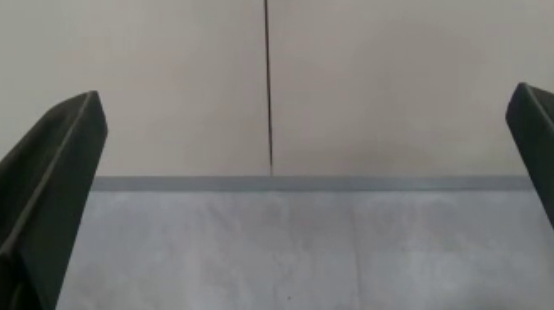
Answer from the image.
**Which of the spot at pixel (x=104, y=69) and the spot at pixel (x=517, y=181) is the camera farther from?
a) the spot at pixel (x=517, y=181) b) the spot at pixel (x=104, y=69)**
a) the spot at pixel (x=517, y=181)

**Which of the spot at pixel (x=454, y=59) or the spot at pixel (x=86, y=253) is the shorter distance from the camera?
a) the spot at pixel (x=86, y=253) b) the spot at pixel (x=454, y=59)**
b) the spot at pixel (x=454, y=59)

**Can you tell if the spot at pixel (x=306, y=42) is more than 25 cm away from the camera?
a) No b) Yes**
b) Yes

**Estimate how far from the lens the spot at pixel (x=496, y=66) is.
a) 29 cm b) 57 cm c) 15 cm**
b) 57 cm

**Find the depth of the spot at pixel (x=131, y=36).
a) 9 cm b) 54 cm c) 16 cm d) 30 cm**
b) 54 cm

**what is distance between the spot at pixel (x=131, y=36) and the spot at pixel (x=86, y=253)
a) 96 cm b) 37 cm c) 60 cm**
b) 37 cm

